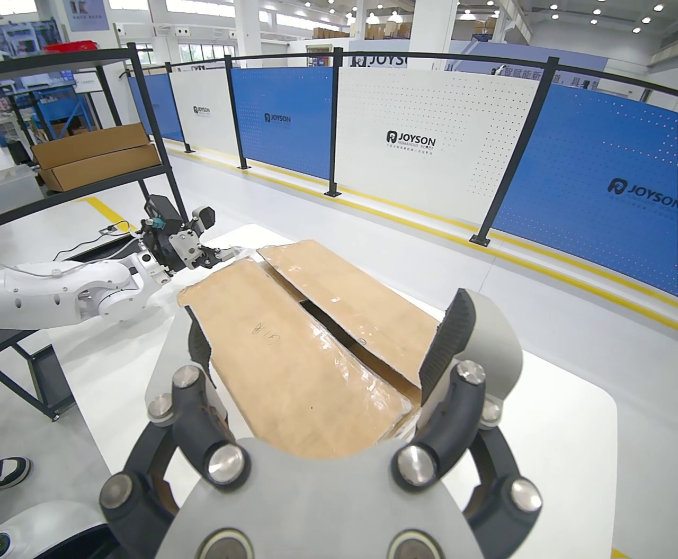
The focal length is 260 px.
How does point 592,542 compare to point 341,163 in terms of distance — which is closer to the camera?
point 592,542

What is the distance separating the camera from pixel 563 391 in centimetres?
43.1

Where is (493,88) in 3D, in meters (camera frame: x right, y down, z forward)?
(1.054, -1.290, 1.574)

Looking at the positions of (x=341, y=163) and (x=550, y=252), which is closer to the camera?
(x=550, y=252)

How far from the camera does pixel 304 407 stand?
23.3 centimetres

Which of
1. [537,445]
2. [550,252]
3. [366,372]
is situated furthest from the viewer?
[550,252]

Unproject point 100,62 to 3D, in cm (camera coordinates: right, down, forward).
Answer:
(-68.2, -66.0, 67.2)

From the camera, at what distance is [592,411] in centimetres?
40.4

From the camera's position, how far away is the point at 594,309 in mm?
1507

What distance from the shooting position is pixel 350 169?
246.8 cm

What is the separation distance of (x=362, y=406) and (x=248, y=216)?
224.7cm

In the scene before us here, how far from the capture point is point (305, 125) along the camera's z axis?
244.3 centimetres

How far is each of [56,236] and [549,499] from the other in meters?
2.70

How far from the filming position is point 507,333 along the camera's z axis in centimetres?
8.2

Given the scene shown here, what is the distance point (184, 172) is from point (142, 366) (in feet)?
10.84

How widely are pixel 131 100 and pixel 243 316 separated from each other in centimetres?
448.0

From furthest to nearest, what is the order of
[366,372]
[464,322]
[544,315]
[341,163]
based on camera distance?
[341,163] > [544,315] > [366,372] > [464,322]

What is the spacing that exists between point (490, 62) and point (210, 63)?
3.17 metres

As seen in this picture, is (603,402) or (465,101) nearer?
(603,402)

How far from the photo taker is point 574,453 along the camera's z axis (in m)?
0.35

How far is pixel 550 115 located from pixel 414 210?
1.14 meters

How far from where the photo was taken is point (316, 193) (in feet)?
8.57

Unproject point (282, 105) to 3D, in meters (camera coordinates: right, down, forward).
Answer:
(-0.508, -1.774, 2.470)
